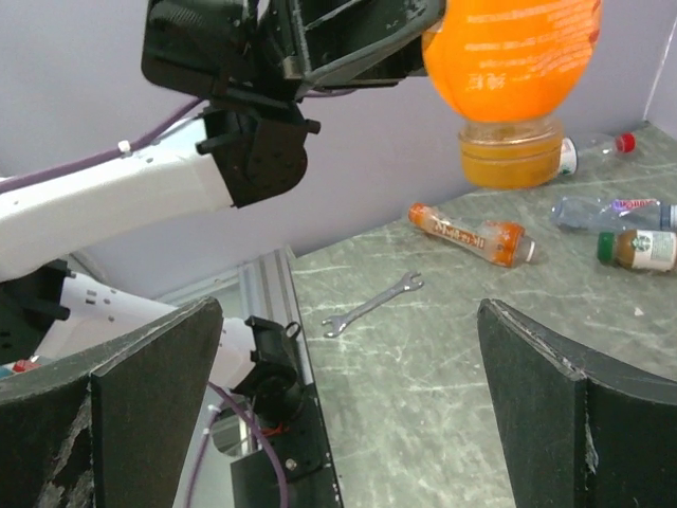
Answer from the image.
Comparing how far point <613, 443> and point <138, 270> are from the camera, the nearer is point <613, 443>.
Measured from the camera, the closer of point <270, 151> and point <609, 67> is point <270, 151>.
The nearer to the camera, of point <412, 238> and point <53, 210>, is point <53, 210>.
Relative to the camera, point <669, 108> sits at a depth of 0.758m.
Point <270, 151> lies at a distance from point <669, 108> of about 0.778m.
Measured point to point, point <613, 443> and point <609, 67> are 0.847m apart.
